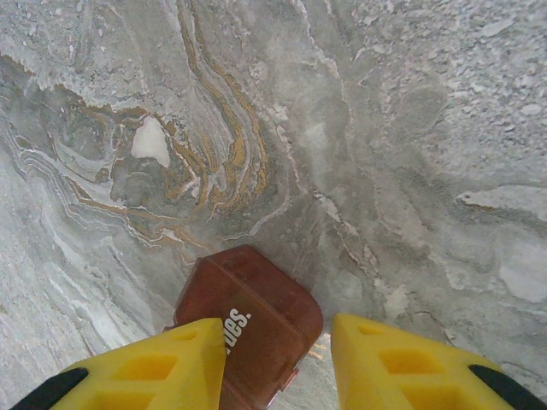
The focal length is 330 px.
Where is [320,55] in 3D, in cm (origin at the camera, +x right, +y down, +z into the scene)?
(1.3, -4.3, 9.6)

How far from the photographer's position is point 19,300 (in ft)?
0.635

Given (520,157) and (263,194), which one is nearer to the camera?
(520,157)

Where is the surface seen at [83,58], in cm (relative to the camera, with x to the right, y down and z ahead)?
(-8.4, -6.5, 14.6)

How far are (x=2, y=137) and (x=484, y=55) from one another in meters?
0.228

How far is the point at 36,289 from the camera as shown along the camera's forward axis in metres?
0.184

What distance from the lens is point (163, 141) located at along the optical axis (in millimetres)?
128

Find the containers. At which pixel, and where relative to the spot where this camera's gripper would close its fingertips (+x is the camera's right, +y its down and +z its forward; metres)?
(266, 299), offset (-0.003, -0.010, -0.004)

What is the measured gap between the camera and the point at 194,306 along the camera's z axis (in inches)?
3.78

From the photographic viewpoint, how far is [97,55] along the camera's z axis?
0.141 metres

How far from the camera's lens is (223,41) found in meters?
0.111

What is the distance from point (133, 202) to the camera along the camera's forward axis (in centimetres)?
13.9

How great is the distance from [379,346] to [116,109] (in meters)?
0.132

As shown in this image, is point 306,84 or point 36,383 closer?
point 306,84

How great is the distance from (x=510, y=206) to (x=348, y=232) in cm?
4.0

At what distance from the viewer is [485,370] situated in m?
0.061

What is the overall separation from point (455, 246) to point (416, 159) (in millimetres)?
24

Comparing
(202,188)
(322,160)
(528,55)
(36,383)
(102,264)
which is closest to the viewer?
(528,55)
